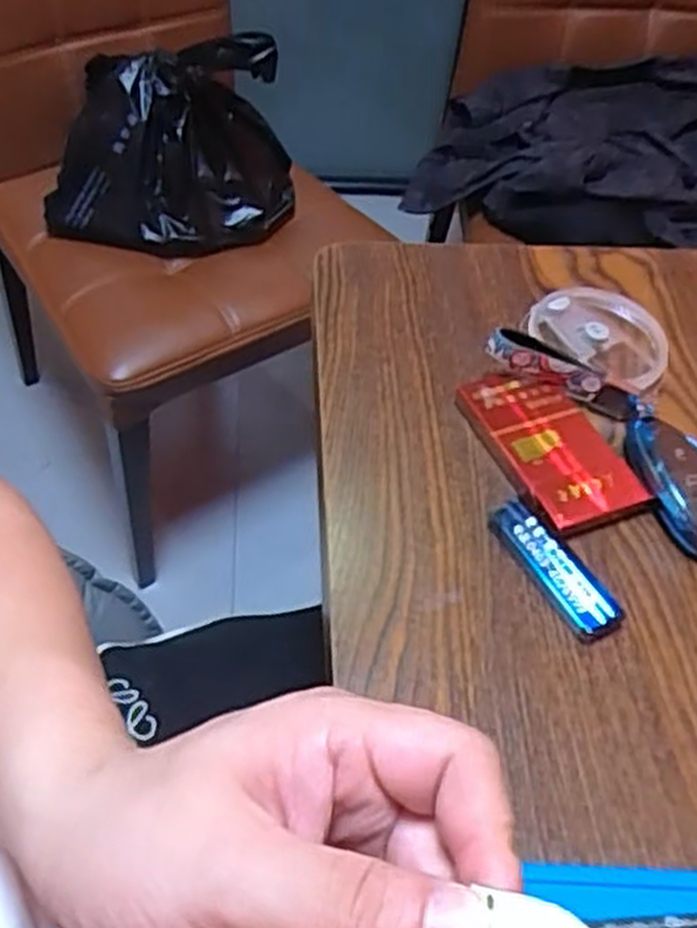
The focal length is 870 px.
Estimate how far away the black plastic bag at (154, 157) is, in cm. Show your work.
Edge pixels: (44, 197), (294, 197)
Real size ≈ 29.4 cm
Apparent size = 294 - 44 = 250 px
Depth = focal length * real size / apparent size = 870 * 29.4 / 250 = 102.3 cm
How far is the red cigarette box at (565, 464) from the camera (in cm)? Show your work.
Edge pixels: (485, 374), (612, 521)
Real size ≈ 10.3 cm
Apparent size = sqrt((612 - 485)^2 + (521 - 374)^2) = 194 px
Depth = focal length * real size / apparent size = 870 * 10.3 / 194 = 46.2 cm
